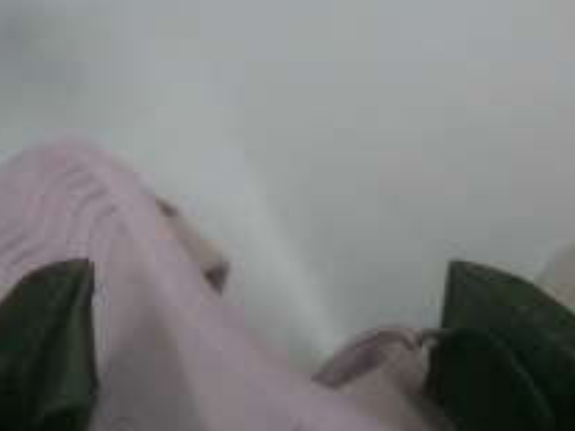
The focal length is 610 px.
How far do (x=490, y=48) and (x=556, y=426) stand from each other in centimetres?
21.7

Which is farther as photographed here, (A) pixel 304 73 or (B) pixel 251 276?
(A) pixel 304 73

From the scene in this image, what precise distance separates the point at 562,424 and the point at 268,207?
0.136 m

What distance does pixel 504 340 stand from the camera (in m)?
0.086

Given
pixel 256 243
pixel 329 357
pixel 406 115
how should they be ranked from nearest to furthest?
1. pixel 329 357
2. pixel 256 243
3. pixel 406 115

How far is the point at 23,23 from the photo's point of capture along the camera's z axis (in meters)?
0.265

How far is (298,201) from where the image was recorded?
0.669 ft

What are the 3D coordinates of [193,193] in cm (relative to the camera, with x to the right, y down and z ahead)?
(-3.2, -0.7, 20.3)

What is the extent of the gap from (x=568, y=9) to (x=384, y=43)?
85 mm

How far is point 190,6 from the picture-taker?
0.913 ft

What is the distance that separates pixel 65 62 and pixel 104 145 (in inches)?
2.22

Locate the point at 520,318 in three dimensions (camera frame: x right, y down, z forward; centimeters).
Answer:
(3.0, 1.4, 8.3)

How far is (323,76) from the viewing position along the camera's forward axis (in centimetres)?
24.9

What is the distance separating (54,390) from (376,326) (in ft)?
0.374

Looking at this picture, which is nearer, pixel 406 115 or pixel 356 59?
pixel 406 115

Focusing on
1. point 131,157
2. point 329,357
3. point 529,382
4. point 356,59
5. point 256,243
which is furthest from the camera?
point 356,59

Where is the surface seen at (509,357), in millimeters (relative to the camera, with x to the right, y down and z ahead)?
(29, 19, 84)

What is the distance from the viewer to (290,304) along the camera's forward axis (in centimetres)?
17.7

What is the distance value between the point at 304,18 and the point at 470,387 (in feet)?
0.709

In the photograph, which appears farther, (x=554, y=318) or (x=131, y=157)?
(x=131, y=157)

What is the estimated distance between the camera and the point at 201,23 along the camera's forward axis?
270 mm

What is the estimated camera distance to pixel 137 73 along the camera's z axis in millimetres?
245

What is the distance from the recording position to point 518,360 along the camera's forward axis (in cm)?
8.3
